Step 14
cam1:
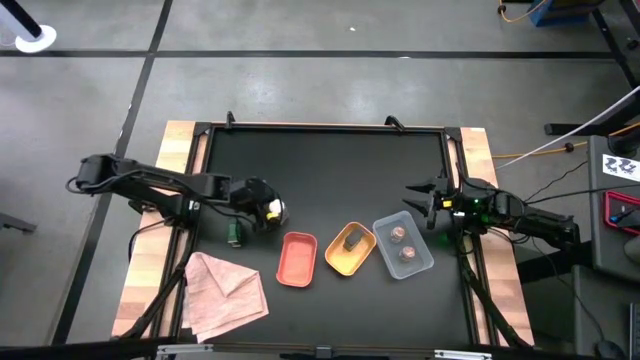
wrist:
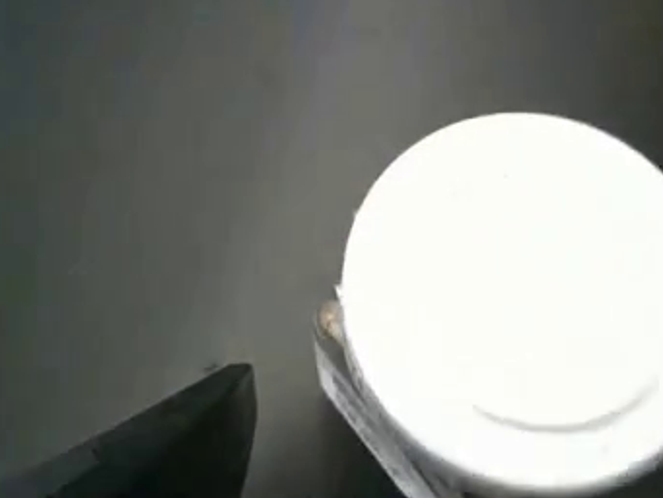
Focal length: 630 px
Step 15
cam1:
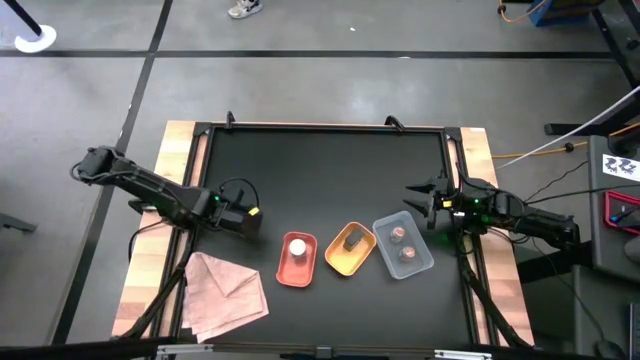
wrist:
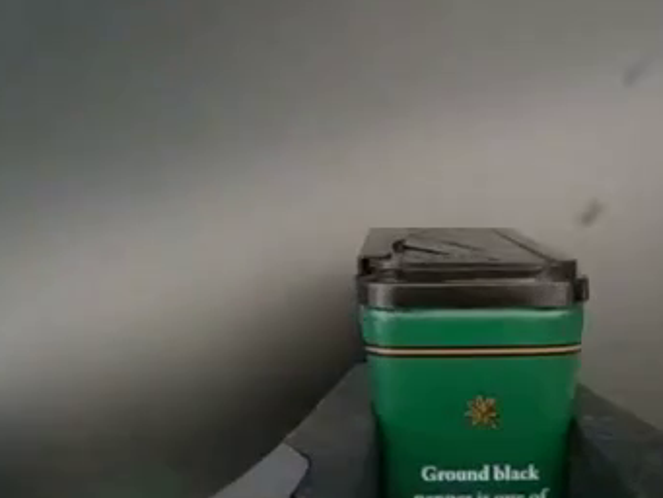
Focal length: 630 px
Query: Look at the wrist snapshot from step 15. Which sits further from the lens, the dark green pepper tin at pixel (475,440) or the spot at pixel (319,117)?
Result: spot at pixel (319,117)
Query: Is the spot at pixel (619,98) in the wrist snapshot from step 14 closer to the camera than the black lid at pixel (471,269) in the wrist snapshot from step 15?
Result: Nope
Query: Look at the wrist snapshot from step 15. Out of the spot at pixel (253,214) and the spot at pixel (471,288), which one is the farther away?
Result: spot at pixel (253,214)
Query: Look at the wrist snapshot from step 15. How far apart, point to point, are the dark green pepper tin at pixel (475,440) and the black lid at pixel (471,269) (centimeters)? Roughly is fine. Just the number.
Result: 2
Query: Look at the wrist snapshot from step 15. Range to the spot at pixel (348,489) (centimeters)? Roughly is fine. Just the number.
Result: 6
